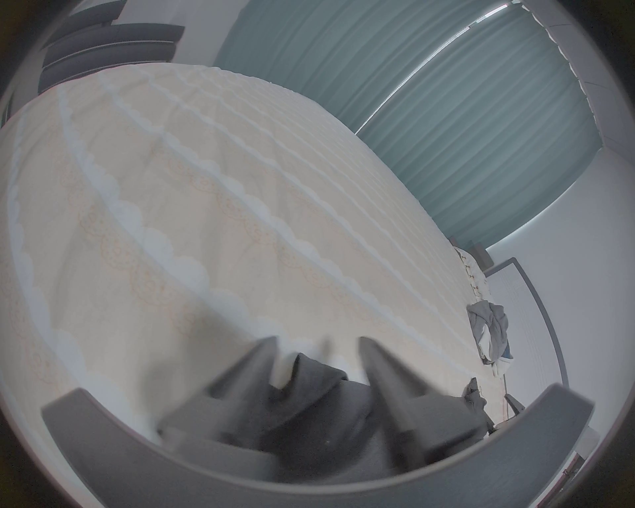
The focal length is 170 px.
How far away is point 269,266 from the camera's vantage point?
119 millimetres

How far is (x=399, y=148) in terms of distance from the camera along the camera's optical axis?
120.0 centimetres

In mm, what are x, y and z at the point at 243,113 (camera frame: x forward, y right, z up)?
(221, -123, 235)

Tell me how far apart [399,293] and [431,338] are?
0.10m

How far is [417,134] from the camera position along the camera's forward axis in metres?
1.07

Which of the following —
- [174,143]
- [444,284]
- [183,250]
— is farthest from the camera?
[444,284]

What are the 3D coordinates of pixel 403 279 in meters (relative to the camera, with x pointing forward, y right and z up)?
(0.243, 0.133, -0.038)

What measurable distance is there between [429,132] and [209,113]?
155.8 centimetres

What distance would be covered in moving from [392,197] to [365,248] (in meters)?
0.37

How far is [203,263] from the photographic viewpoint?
0.09 meters

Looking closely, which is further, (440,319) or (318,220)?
(440,319)

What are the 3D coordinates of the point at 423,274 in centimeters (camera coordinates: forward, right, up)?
(31.7, 21.8, -4.1)

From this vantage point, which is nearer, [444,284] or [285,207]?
[285,207]

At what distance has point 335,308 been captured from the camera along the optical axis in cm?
13.7

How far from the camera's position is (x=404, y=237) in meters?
0.35

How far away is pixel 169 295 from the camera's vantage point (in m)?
0.07

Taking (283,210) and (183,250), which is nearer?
(183,250)

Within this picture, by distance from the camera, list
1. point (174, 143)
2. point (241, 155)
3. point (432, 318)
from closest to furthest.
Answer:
1. point (174, 143)
2. point (241, 155)
3. point (432, 318)

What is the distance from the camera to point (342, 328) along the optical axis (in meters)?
0.13

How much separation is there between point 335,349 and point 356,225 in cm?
16.4

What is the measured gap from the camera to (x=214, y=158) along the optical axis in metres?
0.13

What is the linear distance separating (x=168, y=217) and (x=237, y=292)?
0.220ft

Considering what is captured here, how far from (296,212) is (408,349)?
20.1cm
